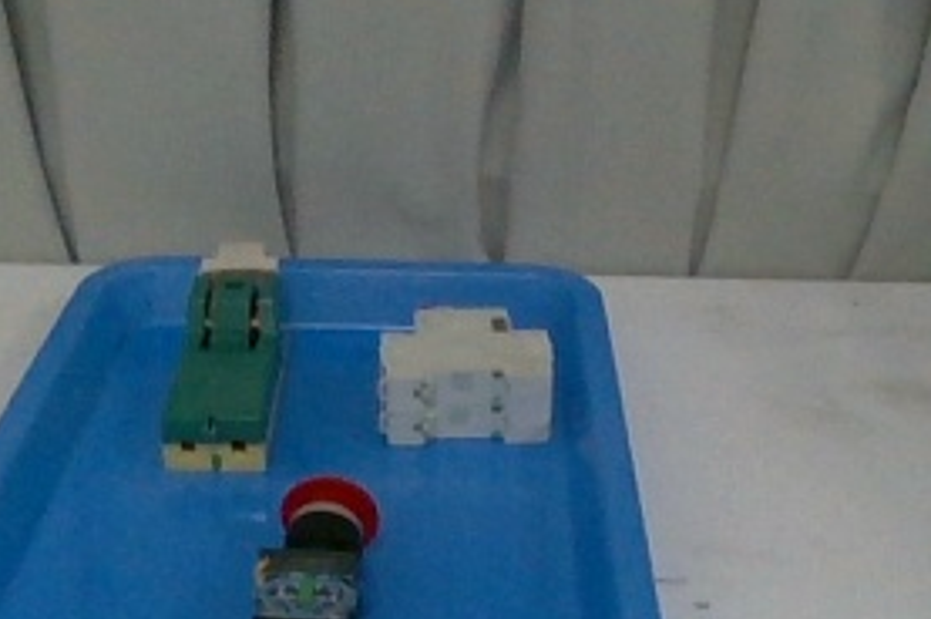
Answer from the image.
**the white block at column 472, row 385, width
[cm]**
7.6 cm.

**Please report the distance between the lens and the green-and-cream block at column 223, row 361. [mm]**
624 mm.

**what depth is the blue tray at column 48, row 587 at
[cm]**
52.3 cm.

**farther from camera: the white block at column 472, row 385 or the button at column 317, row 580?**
The white block.

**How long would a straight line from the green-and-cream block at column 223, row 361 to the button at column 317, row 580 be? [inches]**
7.1 in.

